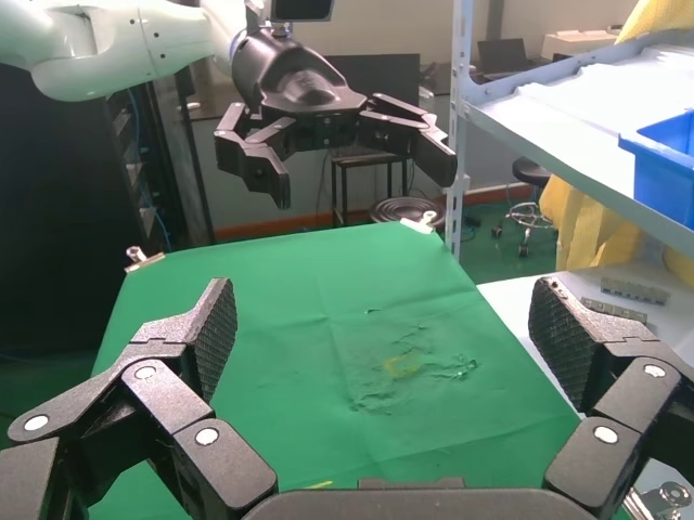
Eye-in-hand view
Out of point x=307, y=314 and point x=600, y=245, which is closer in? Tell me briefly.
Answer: Looking at point x=307, y=314 and point x=600, y=245, what sits nearer the lens is point x=307, y=314.
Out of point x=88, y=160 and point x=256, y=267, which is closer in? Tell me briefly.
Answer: Looking at point x=88, y=160 and point x=256, y=267, what sits nearer the lens is point x=256, y=267.
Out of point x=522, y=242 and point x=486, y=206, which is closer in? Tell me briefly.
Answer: Looking at point x=522, y=242 and point x=486, y=206, what sits nearer the lens is point x=522, y=242.
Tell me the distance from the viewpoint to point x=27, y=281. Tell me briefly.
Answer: The depth of point x=27, y=281 is 184 cm.
